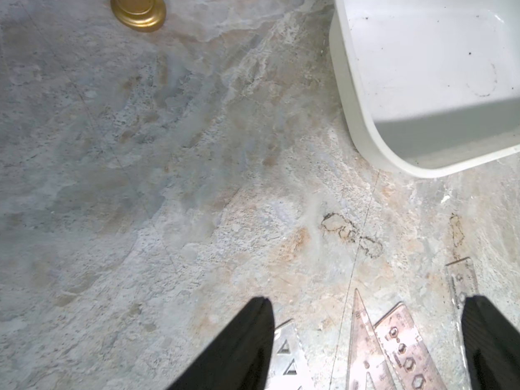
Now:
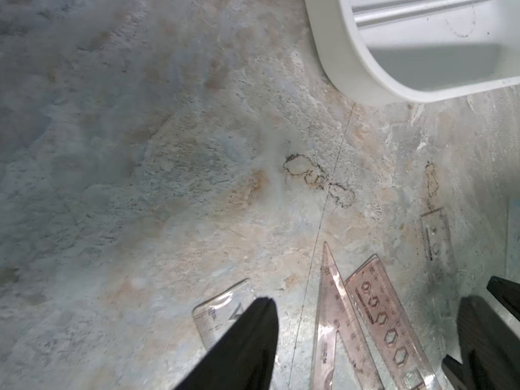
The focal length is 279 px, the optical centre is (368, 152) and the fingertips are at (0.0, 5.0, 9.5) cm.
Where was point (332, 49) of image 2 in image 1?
[358, 133]
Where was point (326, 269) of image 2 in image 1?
[357, 313]
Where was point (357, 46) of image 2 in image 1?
[374, 137]
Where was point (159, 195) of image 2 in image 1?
[230, 250]
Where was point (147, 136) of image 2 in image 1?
[223, 206]
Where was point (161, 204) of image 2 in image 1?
[231, 257]
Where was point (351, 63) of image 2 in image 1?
[372, 146]
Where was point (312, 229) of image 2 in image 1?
[345, 278]
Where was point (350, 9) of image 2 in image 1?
[369, 99]
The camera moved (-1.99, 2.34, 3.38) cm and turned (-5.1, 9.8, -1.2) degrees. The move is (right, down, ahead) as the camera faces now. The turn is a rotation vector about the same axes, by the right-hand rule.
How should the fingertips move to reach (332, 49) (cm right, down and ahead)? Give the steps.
Same point in image 1: (358, 133)
Lens distortion: small, but non-square pixels can throw off triangulation
Depth by eye: about 15.9 cm
Right of the camera: about -2.0 cm
Down from the camera: about -5.5 cm
From the fingertips = (right, down, depth) - fingertips = (-2.0, -5.5, 15.9) - (0.0, 5.0, 9.5) = (-2.0, -10.5, 6.4) cm
Between the fingers? no
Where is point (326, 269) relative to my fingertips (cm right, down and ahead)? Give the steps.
Same point in image 1: (357, 313)
Lens distortion: small
Corrected for the turn = (357, 313) rotated by (5.1, -9.8, 1.2) degrees = (307, 284)
Shift in x = 307 - 326 = -19 px
Pixels from centre = 307 - 368 = -61 px
Depth = (focal length * move right - pixels from centre * move ahead) / shift = (279 * (-1.99) - (-61) * 3.38) / (-19) = (-555.21 - (-206.18)) / (-19) = -349.03 / (-19) = 18.4 cm
Right of the camera: about -2.8 cm
Down from the camera: about 7.2 cm
From the fingertips = (right, down, depth) - fingertips = (-2.8, 7.2, 18.4) - (0.0, 5.0, 9.5) = (-2.8, 2.2, 8.9) cm
Between the fingers? no
